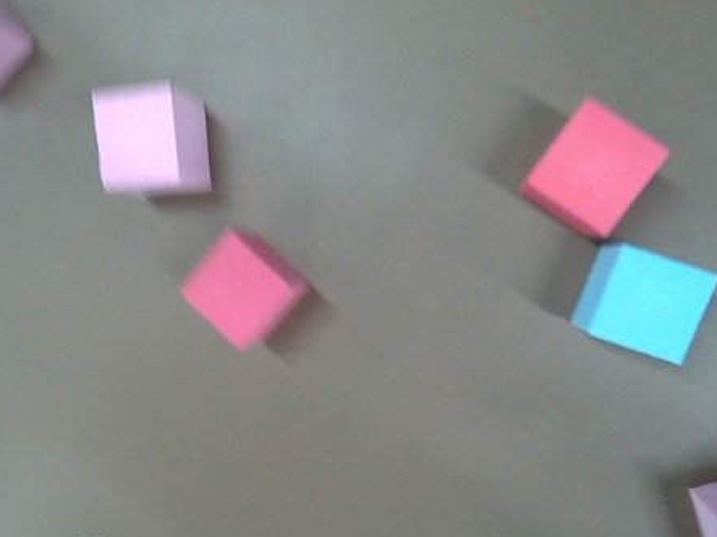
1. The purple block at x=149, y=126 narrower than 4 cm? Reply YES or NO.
NO
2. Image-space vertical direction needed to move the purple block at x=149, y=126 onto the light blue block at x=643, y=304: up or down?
down
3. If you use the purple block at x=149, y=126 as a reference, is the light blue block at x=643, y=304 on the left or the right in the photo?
right
